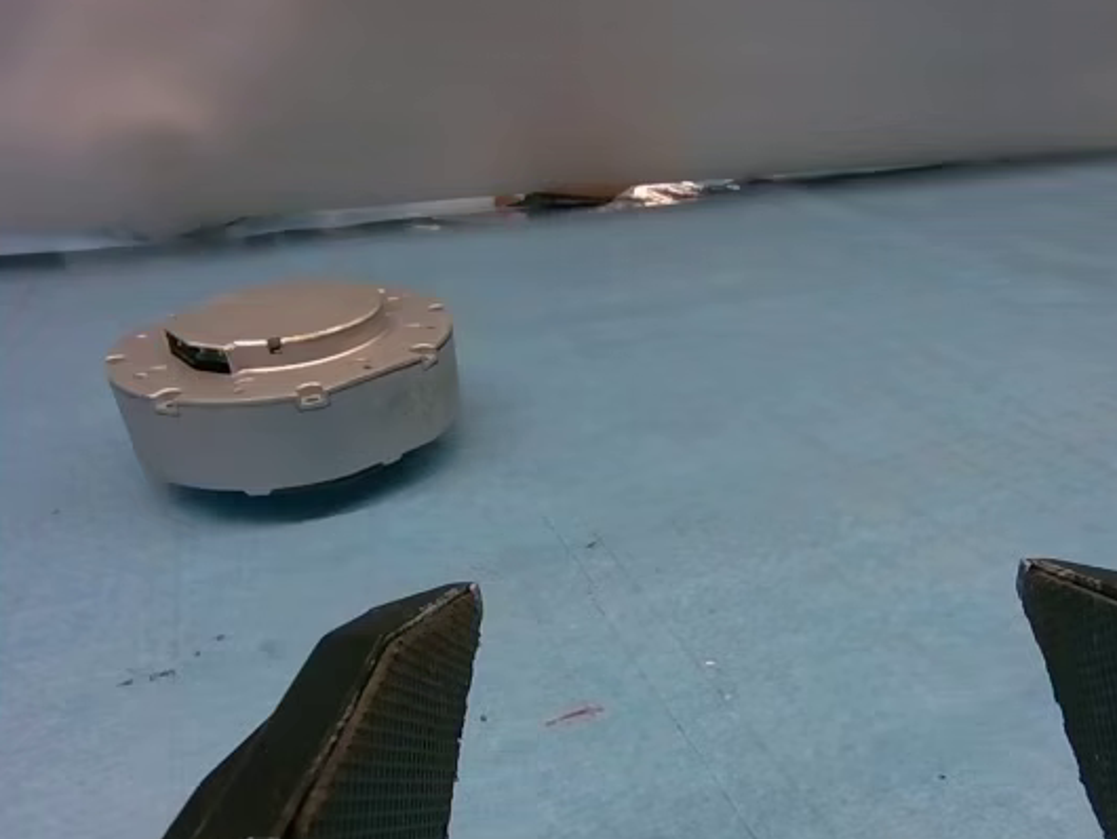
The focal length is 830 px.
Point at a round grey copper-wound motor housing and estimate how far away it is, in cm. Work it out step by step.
Pixel: (266, 388)
Edges: (124, 418), (454, 352)
Size in the image = sqrt((454 - 124)**2 + (418 - 352)**2) = 337 px
Actual size ~ 10.2 cm
Distance = focal length * actual size / size in the image = 830 * 10.2 / 337 = 25.1 cm
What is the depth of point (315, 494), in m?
0.27
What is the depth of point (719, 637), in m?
0.22
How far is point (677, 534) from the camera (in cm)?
25.7
